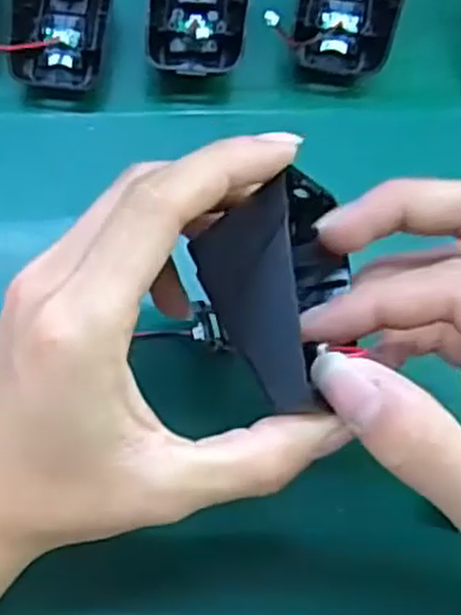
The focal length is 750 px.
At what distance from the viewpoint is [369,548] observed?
0.320 meters

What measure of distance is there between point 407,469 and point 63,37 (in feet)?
0.799

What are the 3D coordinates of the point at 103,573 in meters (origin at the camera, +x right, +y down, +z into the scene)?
(-0.056, 0.118, 0.320)

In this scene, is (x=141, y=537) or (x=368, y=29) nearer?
(x=141, y=537)

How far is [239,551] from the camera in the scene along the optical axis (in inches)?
12.90

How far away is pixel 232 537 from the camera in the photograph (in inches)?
12.96

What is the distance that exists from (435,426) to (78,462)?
0.310 feet

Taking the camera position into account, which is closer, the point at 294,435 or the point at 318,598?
the point at 294,435

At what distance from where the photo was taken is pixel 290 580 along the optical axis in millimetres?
322

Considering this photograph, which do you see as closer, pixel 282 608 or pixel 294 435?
pixel 294 435

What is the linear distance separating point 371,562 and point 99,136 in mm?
218

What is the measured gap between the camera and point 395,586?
0.314 m

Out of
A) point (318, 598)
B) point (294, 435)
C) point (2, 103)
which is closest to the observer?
point (294, 435)

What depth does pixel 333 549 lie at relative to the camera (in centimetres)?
32.3

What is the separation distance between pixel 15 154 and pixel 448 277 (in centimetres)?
20.1

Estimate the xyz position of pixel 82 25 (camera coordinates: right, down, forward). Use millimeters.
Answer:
(-69, -127, 349)

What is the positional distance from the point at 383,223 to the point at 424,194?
13 mm

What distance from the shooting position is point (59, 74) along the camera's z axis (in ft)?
1.153

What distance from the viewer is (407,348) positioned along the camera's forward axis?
26.6 centimetres

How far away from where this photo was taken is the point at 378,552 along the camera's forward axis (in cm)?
31.9

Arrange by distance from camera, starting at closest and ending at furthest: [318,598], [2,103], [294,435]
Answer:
[294,435] → [318,598] → [2,103]

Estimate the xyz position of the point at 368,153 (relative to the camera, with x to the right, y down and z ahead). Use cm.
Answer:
(6.1, -7.0, 37.4)

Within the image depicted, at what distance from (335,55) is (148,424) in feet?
0.738
